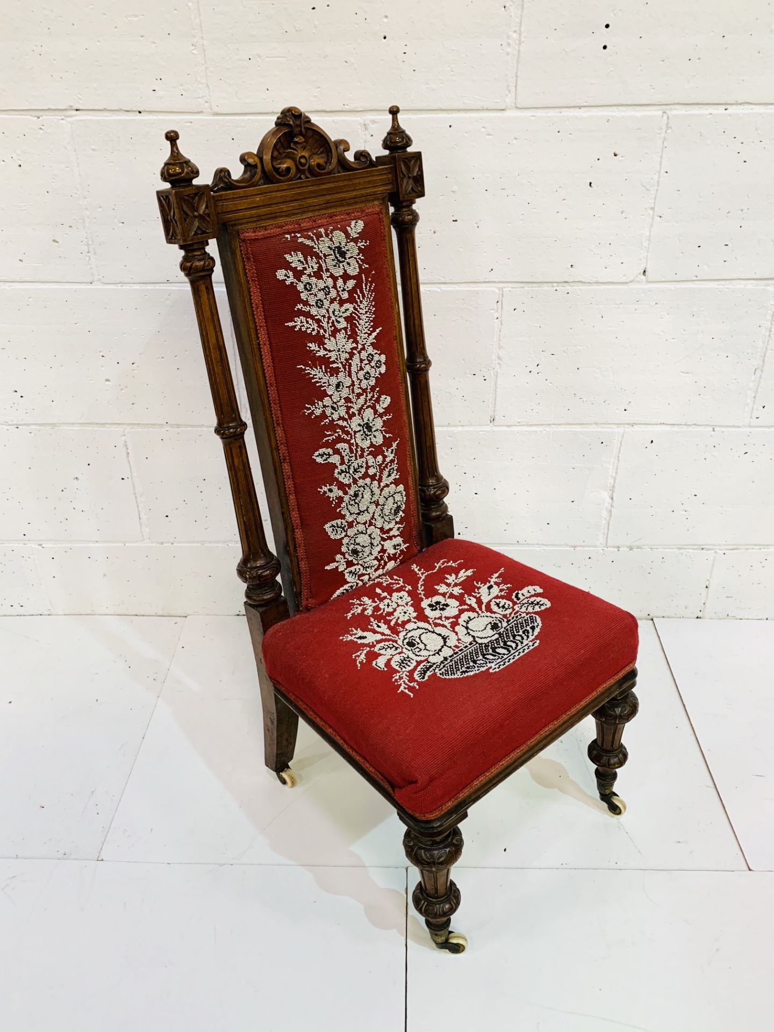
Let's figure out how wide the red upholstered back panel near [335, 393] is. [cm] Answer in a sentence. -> From the image, the width of the red upholstered back panel near [335, 393] is estimated at 19.0 cm.
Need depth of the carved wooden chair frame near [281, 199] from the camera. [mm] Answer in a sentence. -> Looking through the camera, the carved wooden chair frame near [281, 199] is about 1547 mm away.
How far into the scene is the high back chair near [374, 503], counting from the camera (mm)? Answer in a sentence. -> The high back chair near [374, 503] has a depth from the camera of 1744 mm.
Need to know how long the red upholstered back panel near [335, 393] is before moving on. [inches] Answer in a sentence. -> The real-world length of the red upholstered back panel near [335, 393] comes to approximately 20.6 in.
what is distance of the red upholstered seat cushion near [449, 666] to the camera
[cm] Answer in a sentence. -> Along the camera's viewing axis, the red upholstered seat cushion near [449, 666] is 158.1 cm out.
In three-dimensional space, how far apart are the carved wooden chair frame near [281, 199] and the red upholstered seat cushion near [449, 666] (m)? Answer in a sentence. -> The 3D distance between the carved wooden chair frame near [281, 199] and the red upholstered seat cushion near [449, 666] comes to 0.664 m.
